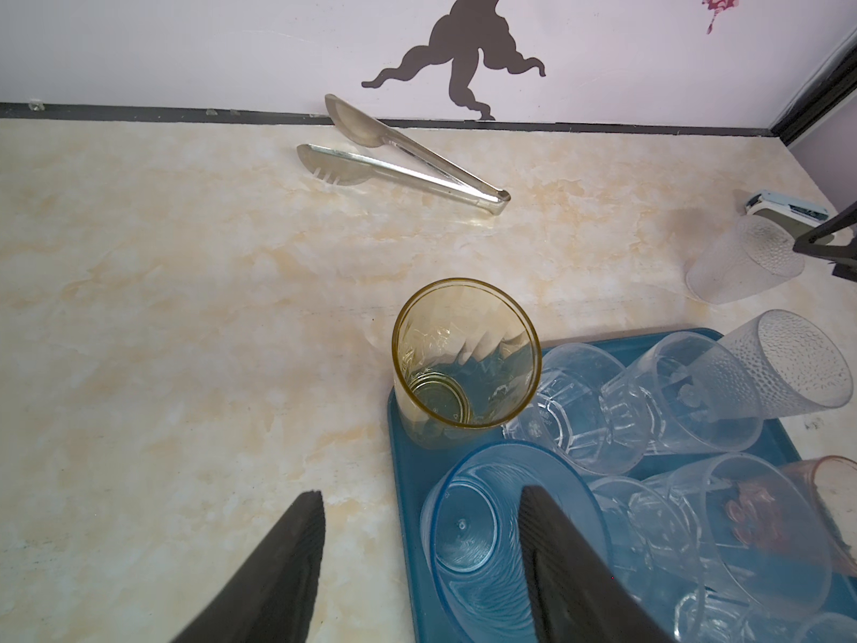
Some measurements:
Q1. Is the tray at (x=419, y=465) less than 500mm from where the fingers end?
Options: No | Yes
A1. Yes

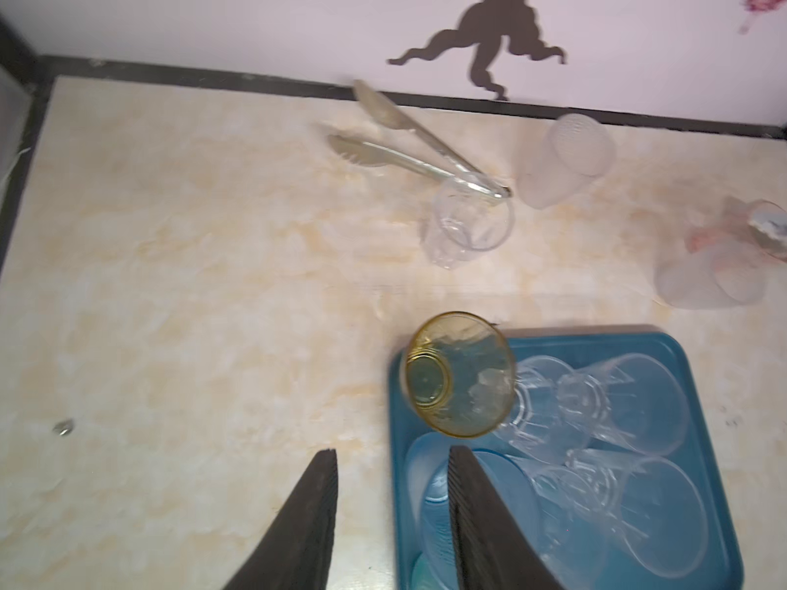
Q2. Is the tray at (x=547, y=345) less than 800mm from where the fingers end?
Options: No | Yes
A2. Yes

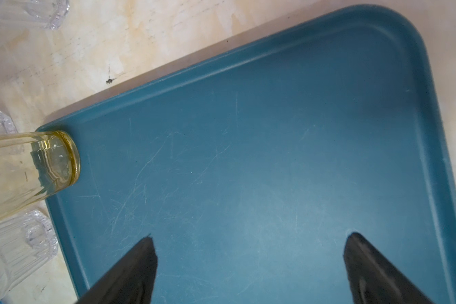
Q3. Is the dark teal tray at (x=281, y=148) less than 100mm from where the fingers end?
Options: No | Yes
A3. Yes

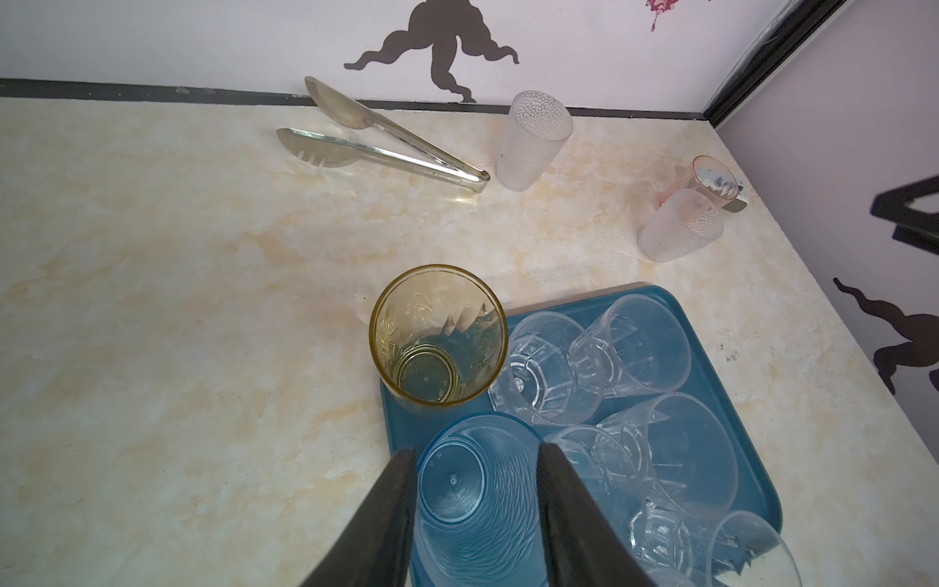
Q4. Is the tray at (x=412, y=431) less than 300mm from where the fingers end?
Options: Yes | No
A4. Yes

